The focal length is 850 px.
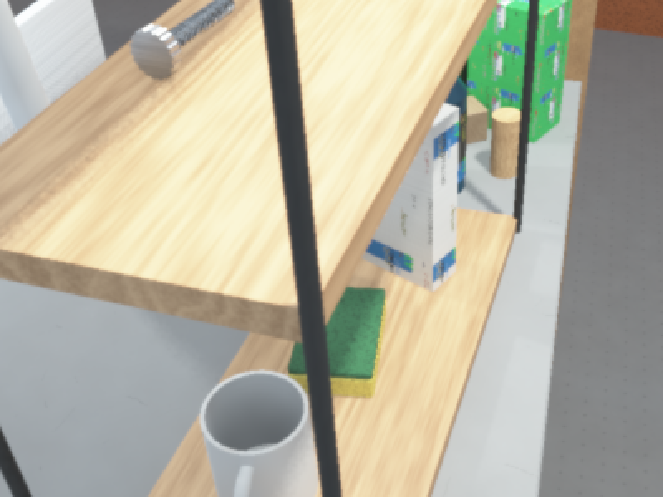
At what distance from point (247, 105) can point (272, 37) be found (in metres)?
0.197

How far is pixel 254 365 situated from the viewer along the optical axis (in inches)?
28.37

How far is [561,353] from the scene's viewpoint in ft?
6.205

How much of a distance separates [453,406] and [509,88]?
1.489ft

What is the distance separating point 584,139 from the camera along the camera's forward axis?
101.83 inches

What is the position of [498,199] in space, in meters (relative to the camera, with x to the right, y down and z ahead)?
(0.180, -0.053, 0.916)

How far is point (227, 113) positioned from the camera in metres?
0.425

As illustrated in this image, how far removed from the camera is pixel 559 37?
0.948 metres

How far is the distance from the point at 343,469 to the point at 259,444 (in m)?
0.068

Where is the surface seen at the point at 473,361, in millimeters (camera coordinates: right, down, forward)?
(120, 96, 723)

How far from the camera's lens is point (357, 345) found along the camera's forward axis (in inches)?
27.24

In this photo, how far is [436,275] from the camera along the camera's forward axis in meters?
0.772

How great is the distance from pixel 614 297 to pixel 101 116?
1786mm

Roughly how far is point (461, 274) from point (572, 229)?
1536 millimetres

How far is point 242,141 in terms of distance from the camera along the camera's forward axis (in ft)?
1.317

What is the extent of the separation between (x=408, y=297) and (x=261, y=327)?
0.467m

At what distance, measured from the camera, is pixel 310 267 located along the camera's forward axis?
0.286 metres

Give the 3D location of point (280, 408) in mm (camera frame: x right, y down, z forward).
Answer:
(-37, 116, 619)
